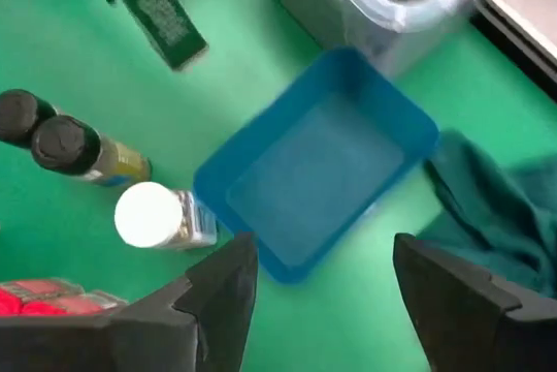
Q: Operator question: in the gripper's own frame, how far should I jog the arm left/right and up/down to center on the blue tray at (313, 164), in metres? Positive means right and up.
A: (0.007, -0.043)
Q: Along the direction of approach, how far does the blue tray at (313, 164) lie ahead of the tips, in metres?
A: 0.232
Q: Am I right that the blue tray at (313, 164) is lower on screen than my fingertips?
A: no
